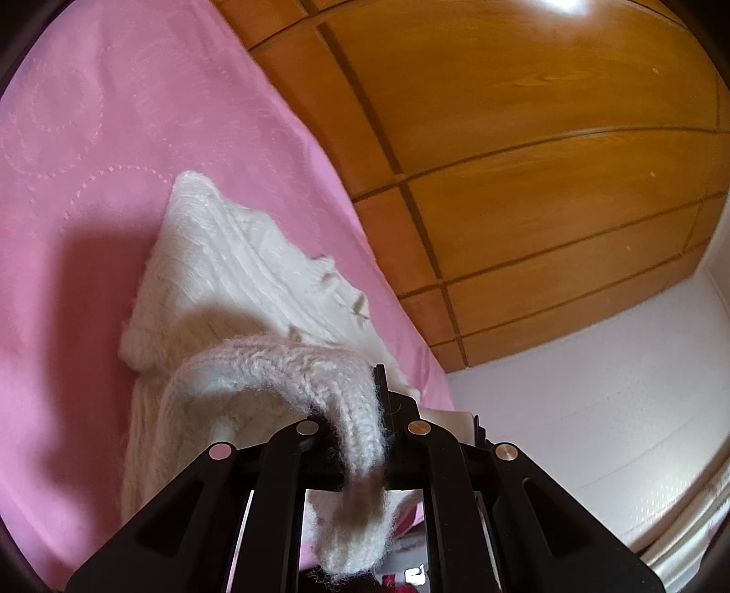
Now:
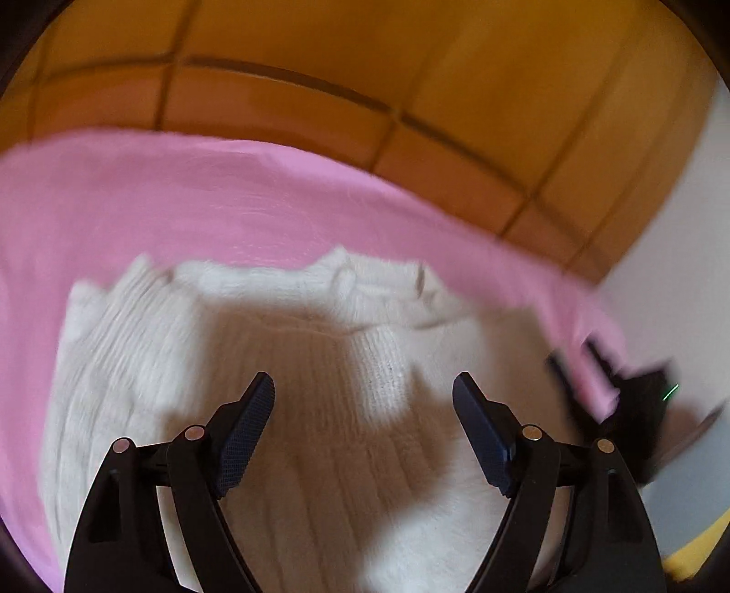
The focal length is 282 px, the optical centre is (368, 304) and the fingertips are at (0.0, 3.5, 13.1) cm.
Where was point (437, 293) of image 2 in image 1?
[367, 320]
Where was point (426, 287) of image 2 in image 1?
[362, 312]
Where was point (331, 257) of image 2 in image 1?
[326, 262]
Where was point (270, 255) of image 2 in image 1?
[293, 235]
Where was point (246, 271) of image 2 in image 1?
[289, 243]
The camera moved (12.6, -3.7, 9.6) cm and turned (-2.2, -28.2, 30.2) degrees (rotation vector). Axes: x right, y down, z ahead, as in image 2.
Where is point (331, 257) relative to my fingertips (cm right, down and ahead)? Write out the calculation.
In image 1: (326, 262)
Lens distortion: small
Corrected for the turn = (326, 262) rotated by (2.2, 28.2, -30.2) degrees = (443, 240)
Disparity in x = 443 − 331 = 112 px
Pixels from centre = 443 − 368 = 75 px
Depth = (focal length × move right − pixels from centre × move ahead) ÷ disparity = (282 × 12.6 − 75 × 9.6) ÷ 112 = (3553.2 − 720) ÷ 112 = 2833.2 ÷ 112 = 25.3 cm
Right of the camera = (x − centre x) × depth ÷ focal length = (331 − 368) × 25.3 ÷ 282 = -3.3 cm
Down from the camera = (y − centre y) × depth ÷ focal length = (257 − 304) × 25.3 ÷ 282 = -4.2 cm
From the fingertips = (right, down, depth) − fingertips = (-3.3, -4.2, 25.3) − (0.0, 3.5, 13.1) = (-3.3, -7.7, 12.2) cm
Between the fingers? no
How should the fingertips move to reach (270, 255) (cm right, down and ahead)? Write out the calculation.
In image 1: (293, 235)
Lens distortion: small
Corrected for the turn = (293, 235) rotated by (2.2, 28.2, -30.2) degrees = (401, 237)
Disparity in x = 401 − 270 = 131 px
Pixels from centre = 401 − 368 = 33 px
Depth = (focal length × move right − pixels from centre × move ahead) ÷ disparity = (282 × 12.6 − 33 × 9.6) ÷ 131 = (3553.2 − 316.8) ÷ 131 = 3236.4 ÷ 131 = 24.7 cm
Right of the camera ≈ -9.0 cm
Down from the camera ≈ -4.5 cm
From the fingertips = (right, down, depth) − fingertips = (-9.0, -4.5, 24.7) − (0.0, 3.5, 13.1) = (-9.0, -8.0, 11.6) cm
Between the fingers? no
